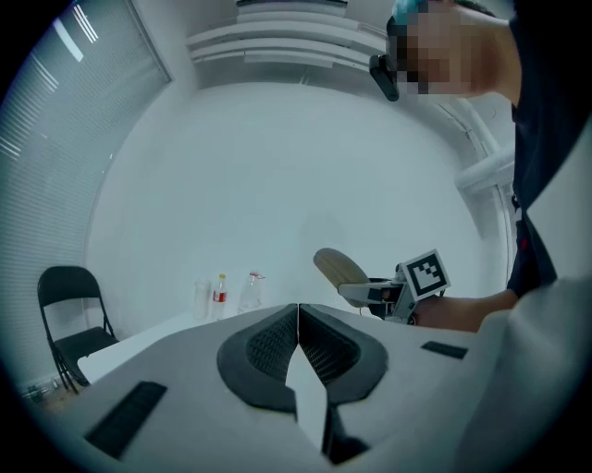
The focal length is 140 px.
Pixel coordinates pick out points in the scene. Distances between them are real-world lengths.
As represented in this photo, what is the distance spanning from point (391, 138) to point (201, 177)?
1.443m

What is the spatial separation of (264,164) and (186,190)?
502 mm

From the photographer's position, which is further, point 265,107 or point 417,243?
point 265,107

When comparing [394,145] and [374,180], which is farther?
[394,145]

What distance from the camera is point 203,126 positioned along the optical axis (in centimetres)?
79.3

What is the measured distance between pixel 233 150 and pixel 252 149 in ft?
0.402

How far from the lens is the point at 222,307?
596mm

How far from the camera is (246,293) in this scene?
24.54 inches

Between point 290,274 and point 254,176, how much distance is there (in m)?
0.567

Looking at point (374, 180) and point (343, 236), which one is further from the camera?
point (374, 180)

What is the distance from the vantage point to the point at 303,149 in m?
0.786

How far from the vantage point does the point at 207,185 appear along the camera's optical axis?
27.90 inches

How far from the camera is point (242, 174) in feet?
2.403

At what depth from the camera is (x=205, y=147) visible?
0.756 metres

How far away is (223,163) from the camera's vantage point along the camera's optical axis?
74.0cm

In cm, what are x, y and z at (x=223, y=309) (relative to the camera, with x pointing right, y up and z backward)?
(-36.5, -36.4, -60.1)

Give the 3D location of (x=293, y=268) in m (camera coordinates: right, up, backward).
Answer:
(-0.015, -0.157, -0.663)
